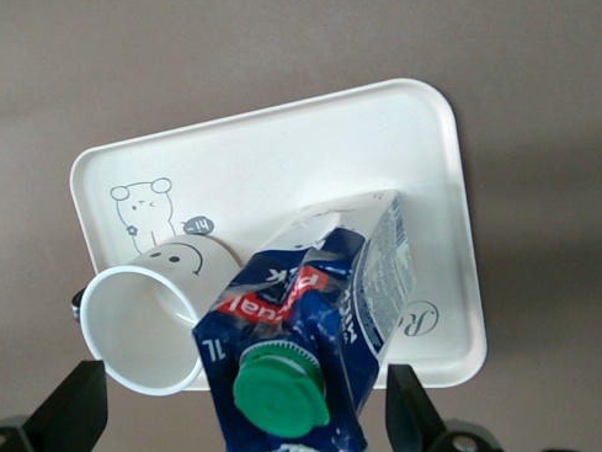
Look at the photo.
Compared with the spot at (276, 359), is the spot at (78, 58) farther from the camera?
Yes

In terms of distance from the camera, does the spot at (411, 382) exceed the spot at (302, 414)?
No

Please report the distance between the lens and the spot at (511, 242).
32.4 cm

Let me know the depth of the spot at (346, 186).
34.1 cm

